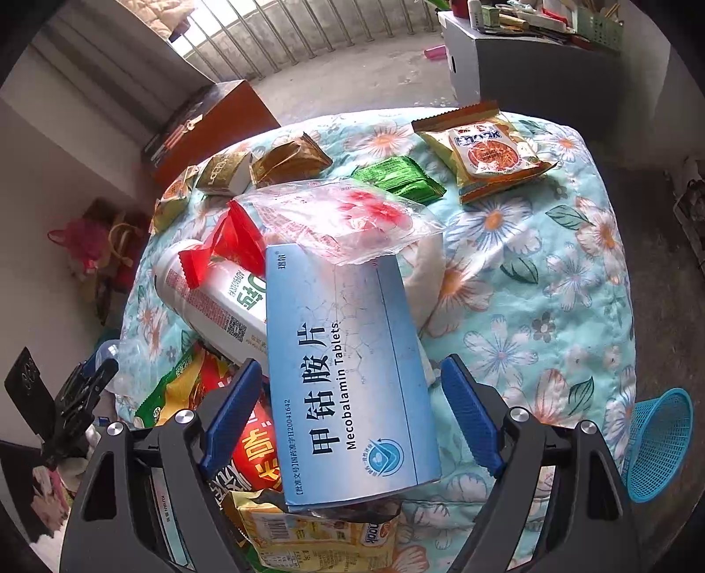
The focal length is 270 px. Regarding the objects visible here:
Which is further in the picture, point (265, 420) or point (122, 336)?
point (122, 336)

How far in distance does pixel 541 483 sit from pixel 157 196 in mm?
1482

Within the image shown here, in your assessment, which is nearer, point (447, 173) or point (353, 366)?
point (353, 366)

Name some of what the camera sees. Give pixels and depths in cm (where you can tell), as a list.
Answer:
- blue medicine box [347,374]: 11.5 cm
- green packet [395,176]: 19.7 cm
- red wrapper [228,247]: 18.3 cm
- blue plastic basket [655,445]
- clear plastic bag [344,215]
- white strawberry bottle [210,299]: 16.3 cm

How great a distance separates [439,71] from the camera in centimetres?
95.8

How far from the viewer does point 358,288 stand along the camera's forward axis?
0.442ft

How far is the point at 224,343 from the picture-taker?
16.0 centimetres

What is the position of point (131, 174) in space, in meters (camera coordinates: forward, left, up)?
(0.845, 0.986, 0.529)

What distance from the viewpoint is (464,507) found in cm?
12.0

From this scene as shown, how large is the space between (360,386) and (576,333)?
0.142m

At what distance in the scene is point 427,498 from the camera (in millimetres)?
130

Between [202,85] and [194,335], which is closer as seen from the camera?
[194,335]

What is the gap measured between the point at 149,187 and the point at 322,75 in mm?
1190

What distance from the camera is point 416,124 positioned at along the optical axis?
0.205 m

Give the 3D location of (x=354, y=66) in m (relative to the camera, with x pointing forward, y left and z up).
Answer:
(1.200, -0.032, 1.333)

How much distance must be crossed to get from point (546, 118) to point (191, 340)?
108.2cm

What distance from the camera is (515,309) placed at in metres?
0.147

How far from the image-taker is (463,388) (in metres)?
0.089
